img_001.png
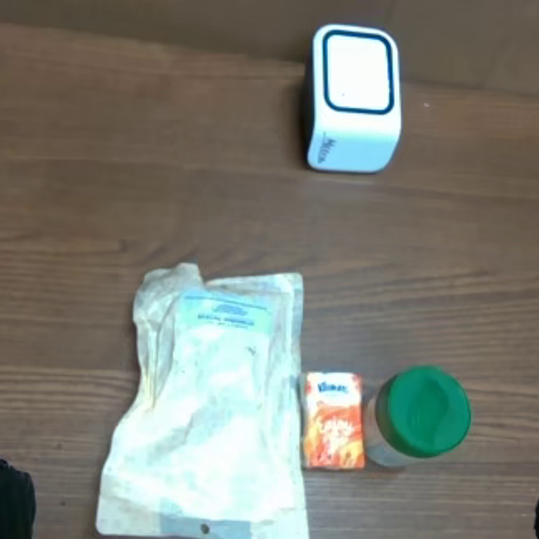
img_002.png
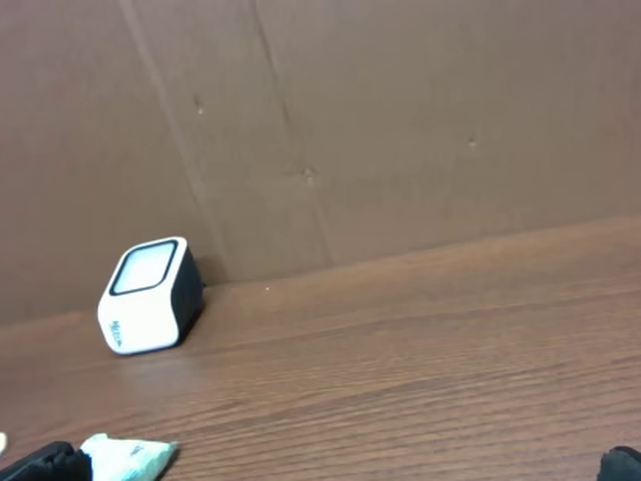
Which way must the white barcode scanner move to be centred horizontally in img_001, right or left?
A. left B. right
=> A
